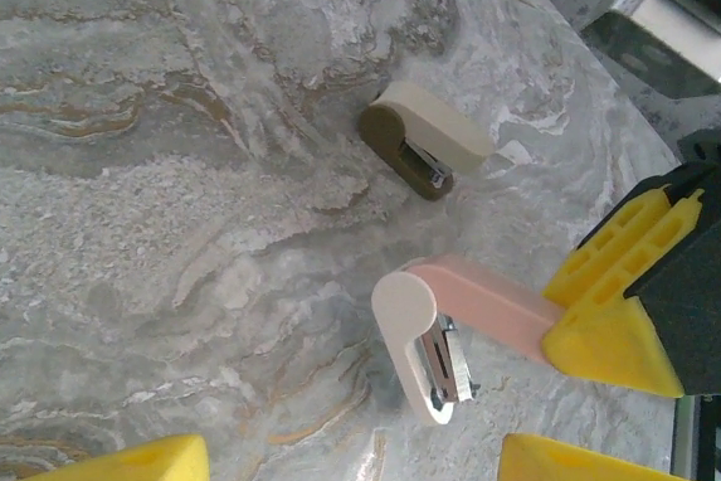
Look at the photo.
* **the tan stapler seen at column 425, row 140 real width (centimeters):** 5.7
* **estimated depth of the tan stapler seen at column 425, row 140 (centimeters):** 25.0
